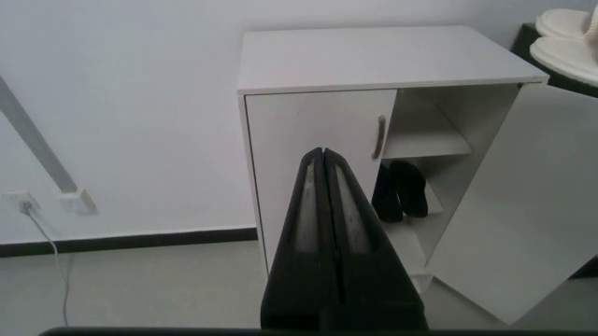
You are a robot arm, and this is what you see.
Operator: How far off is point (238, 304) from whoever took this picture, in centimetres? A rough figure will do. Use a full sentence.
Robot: The estimated depth of point (238, 304) from the camera is 87 centimetres.
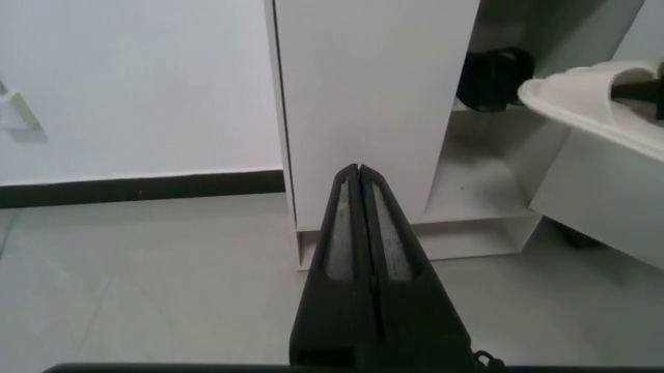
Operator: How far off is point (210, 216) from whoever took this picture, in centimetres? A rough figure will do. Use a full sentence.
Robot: The estimated depth of point (210, 216) from the camera is 75 centimetres.
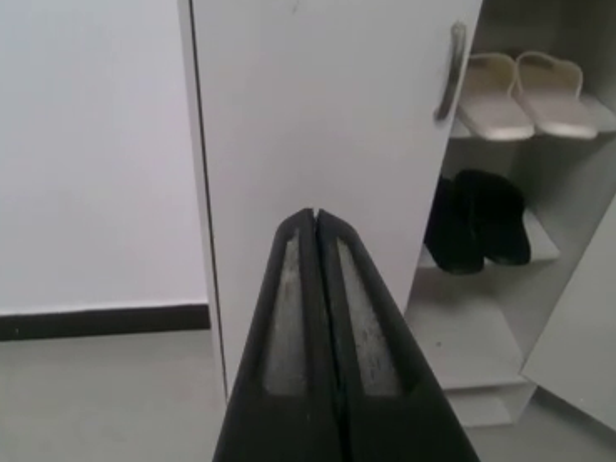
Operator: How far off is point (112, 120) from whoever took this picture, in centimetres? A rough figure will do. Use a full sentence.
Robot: The estimated depth of point (112, 120) from the camera is 69 centimetres.
